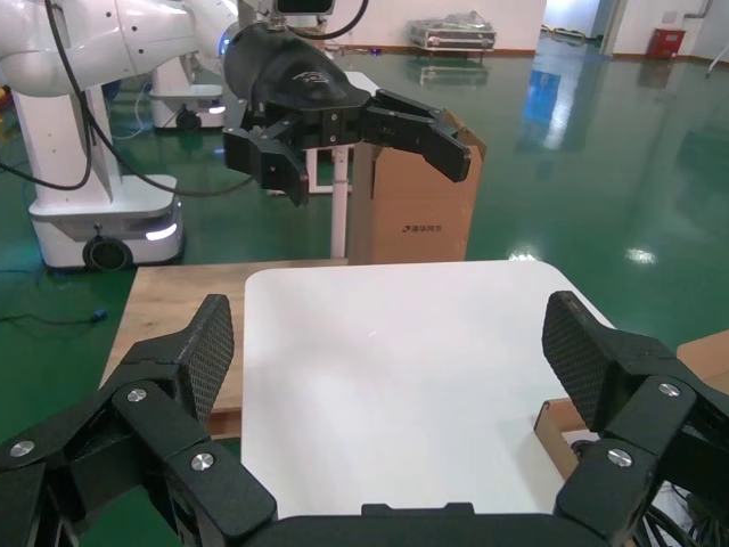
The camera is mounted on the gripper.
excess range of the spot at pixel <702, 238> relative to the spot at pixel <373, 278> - 1.84 m
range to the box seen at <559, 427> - 0.59 m
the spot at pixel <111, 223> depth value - 2.22 m
